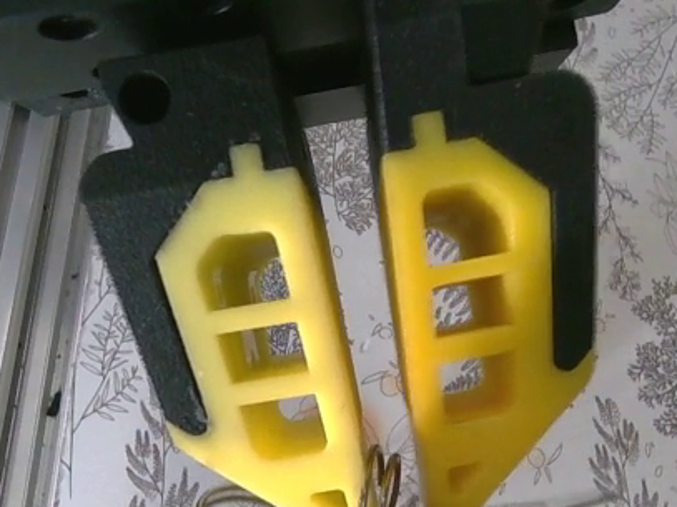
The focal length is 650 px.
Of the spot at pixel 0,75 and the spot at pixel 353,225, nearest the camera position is the spot at pixel 0,75.
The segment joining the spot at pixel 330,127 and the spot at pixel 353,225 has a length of 6 centimetres.
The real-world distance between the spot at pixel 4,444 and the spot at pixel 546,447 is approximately 23 centimetres.
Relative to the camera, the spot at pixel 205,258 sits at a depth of 8 centimetres.
